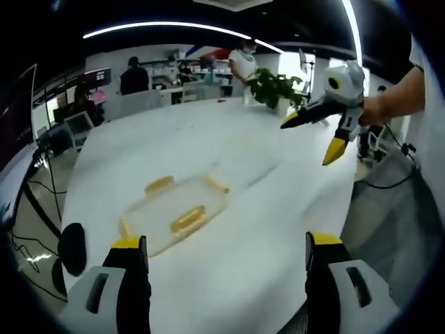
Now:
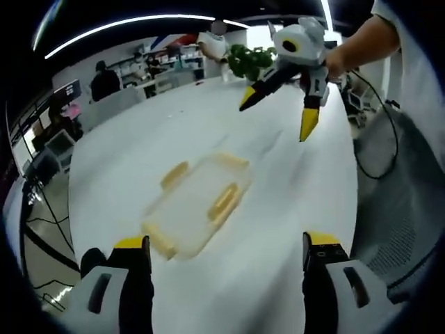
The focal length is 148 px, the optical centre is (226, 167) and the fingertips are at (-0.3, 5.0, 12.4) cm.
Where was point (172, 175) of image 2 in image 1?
[157, 185]
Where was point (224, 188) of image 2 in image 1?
[191, 208]
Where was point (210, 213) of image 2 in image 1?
[173, 226]
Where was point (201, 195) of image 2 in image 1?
[176, 208]
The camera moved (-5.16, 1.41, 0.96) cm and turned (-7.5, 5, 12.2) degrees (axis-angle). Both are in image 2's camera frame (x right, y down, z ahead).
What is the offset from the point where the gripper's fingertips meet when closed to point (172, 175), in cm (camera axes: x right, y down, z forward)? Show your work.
In image 1: (157, 185)
Lens distortion: too large to triangulate
Depth ≈ 22.0 cm
Right of the camera ≈ -8.3 cm
Down from the camera ≈ 1.2 cm
Offset = (right, down, depth) − fingertips = (-8.3, 1.2, 22.0) − (-0.3, 5.0, 12.4) = (-8.0, -3.8, 9.6) cm
Is that point where the fingertips would close? no
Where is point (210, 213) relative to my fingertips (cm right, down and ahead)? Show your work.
In image 1: (173, 226)
Lens distortion: too large to triangulate
Depth ≈ 16.9 cm
Right of the camera ≈ -1.9 cm
Down from the camera ≈ 5.5 cm
Offset = (right, down, depth) − fingertips = (-1.9, 5.5, 16.9) − (-0.3, 5.0, 12.4) = (-1.6, 0.5, 4.5) cm
Is that point where the fingertips would close? no
